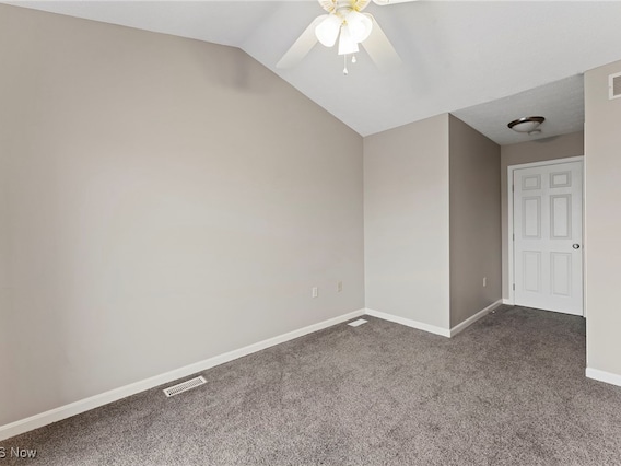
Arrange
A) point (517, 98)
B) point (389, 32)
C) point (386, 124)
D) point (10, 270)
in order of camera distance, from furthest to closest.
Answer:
point (386, 124) > point (517, 98) > point (389, 32) > point (10, 270)

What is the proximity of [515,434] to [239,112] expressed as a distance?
3212mm

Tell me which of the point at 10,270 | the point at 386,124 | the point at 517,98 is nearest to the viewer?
the point at 10,270

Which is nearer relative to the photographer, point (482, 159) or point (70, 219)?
point (70, 219)

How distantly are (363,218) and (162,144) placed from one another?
2531 mm

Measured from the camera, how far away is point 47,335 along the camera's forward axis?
6.73ft

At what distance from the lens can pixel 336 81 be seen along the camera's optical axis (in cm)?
303

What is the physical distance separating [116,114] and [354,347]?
2847 millimetres

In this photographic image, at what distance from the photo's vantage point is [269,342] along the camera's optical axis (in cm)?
310

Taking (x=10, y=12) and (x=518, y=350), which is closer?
(x=10, y=12)

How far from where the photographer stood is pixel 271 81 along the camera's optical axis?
3.12m

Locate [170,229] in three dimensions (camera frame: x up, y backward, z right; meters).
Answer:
(0.03, -2.51, -1.13)

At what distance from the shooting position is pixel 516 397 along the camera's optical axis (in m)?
2.07

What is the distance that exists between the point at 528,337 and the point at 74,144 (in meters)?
4.39

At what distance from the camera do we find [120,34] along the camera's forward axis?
2.28 metres

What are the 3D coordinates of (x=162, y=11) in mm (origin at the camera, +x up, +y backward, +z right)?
(1581, -2212, -1052)

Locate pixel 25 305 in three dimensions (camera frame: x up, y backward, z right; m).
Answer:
(-0.45, -1.98, -1.77)

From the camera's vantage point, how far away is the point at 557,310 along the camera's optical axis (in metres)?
3.93

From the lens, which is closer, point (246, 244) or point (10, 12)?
point (10, 12)

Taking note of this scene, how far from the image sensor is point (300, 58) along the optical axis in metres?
2.06

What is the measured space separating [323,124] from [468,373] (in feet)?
9.67

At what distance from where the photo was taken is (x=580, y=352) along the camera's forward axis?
2690 mm

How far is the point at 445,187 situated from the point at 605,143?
1284 mm
